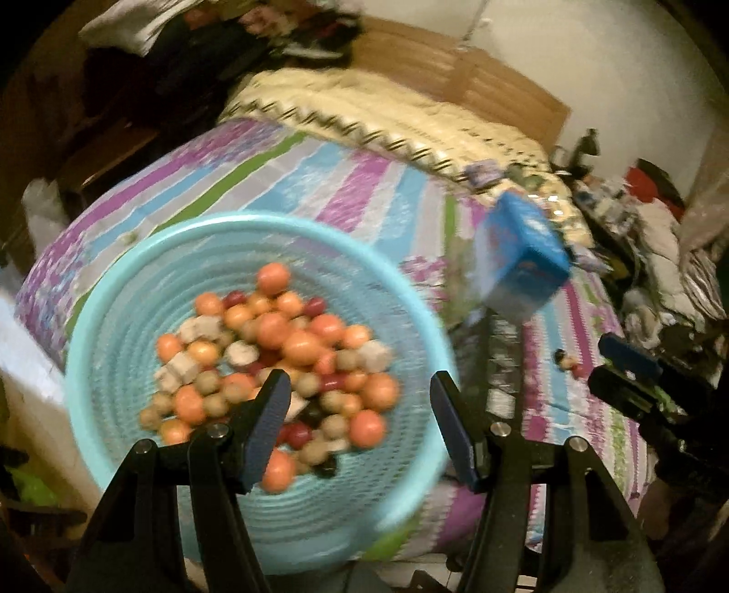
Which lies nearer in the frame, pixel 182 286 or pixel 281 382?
pixel 281 382

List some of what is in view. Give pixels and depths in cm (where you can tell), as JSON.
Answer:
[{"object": "round light-blue plastic mesh basket", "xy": [137, 292]}, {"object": "blue cardboard box", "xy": [524, 256], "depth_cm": 27.6}]

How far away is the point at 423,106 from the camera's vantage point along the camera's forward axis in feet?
3.51

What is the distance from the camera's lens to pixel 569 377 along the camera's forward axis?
431 millimetres

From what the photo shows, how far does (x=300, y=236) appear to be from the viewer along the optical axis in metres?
0.32

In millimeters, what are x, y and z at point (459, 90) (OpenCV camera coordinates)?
(582, -1308, 1280)

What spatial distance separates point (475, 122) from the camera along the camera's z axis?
3.639ft

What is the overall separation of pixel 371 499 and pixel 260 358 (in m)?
0.18

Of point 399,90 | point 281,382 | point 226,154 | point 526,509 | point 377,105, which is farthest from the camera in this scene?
point 399,90

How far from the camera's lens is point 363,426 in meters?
0.25

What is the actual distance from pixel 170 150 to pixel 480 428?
4.210 feet

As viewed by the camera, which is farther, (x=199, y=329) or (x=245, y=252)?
(x=245, y=252)

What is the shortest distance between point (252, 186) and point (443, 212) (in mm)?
439

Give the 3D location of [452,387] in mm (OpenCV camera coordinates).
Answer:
(35, 32, 103)

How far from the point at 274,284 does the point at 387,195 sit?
399mm

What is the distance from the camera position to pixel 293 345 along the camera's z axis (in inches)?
10.52

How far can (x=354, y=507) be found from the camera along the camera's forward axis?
7.00 inches

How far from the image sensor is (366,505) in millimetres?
173
